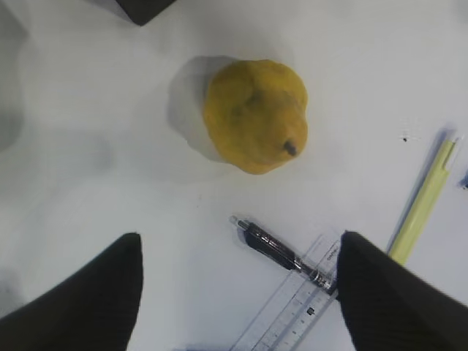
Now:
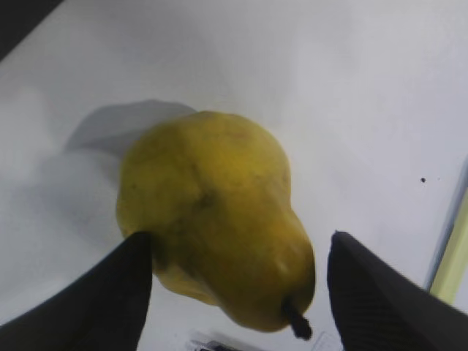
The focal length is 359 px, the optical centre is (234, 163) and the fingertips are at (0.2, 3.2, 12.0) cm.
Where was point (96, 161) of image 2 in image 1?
[188, 87]
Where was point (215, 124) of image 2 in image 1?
[266, 63]
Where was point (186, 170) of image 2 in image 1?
[247, 80]
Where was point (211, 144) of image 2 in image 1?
[263, 70]
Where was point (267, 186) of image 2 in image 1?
[290, 98]
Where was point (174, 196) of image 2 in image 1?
[239, 93]
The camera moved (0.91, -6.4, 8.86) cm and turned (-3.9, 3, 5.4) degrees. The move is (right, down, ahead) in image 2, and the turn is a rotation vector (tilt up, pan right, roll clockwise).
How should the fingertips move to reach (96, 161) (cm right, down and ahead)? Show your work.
Same point in image 1: (188, 87)
Lens distortion: small
Corrected for the turn = (188, 87) rotated by (3.9, -3, -5.4) degrees = (160, 66)
Shift in y = 66 - 161 = -95 px
Pixels from centre = 66 - 163 = -97 px
Depth = (focal length × move down - pixels from centre × move ahead) / shift = (359 × (-6.4) - (-97) × 8.86) / (-95) = (-2297.6 - (-859.42)) / (-95) = -1438.18 / (-95) = 15.1 cm
Right of the camera = (x - centre x) × depth / focal length = (96 - 234) × 15.1 / 359 = -5.8 cm
Down from the camera = (y - centre y) × depth / focal length = (161 - 163) × 15.1 / 359 = -0.1 cm
Offset = (right, down, depth) - fingertips = (-5.8, -0.1, 15.1) - (0.2, 3.2, 12.0) = (-6.0, -3.3, 3.1) cm
Between the fingers? no
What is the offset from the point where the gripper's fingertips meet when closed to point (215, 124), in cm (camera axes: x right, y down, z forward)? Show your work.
Same point in image 1: (266, 63)
Lens distortion: small
Corrected for the turn = (266, 63) rotated by (3.9, -3, -5.4) degrees = (237, 35)
Shift in y = 35 - 124 = -89 px
Pixels from centre = 35 - 163 = -128 px
Depth = (focal length × move down - pixels from centre × move ahead) / shift = (359 × (-6.4) - (-128) × 8.86) / (-89) = (-2297.6 - (-1134.08)) / (-89) = -1163.52 / (-89) = 13.1 cm
Right of the camera = (x - centre x) × depth / focal length = (215 - 234) × 13.1 / 359 = -0.7 cm
Down from the camera = (y - centre y) × depth / focal length = (124 - 163) × 13.1 / 359 = -1.4 cm
Offset = (right, down, depth) - fingertips = (-0.7, -1.4, 13.1) - (0.2, 3.2, 12.0) = (-0.9, -4.6, 1.1) cm
Between the fingers? no
